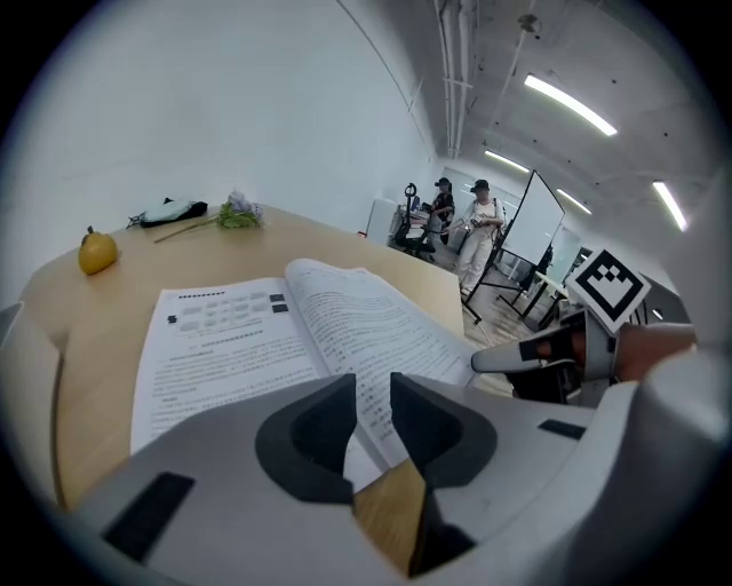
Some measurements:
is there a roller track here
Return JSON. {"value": false}
Say the depth of the spot at (484, 345). (Unit: m) Return JSON. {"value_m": 1.49}
Distance of the pages at (264, 333) from the lens in m? Return JSON. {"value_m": 0.16}
Which of the spot at (512, 224) and the spot at (437, 213) is the camera farther from? Return JSON. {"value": "spot at (437, 213)"}
